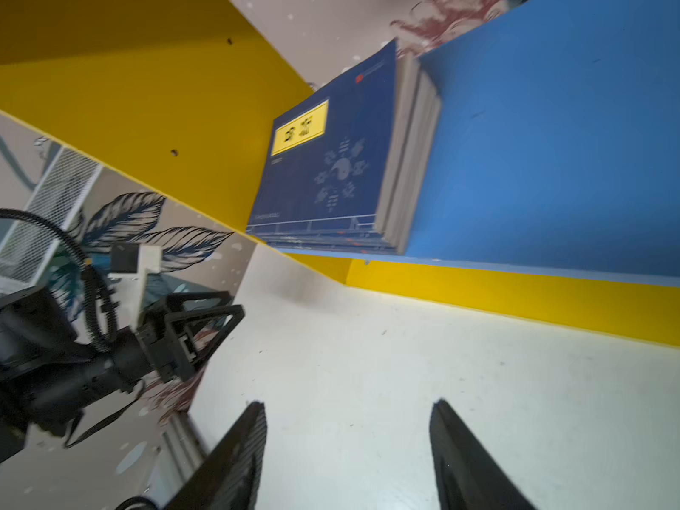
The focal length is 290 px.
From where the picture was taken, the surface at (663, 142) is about 5.1 inches away.
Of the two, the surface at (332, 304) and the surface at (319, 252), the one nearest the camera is the surface at (319, 252).
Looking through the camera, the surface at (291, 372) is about 17.9 inches away.
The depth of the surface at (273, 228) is 10.9 inches.
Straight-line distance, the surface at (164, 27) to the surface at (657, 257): 14.9 inches.
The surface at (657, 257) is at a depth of 4.6 inches.
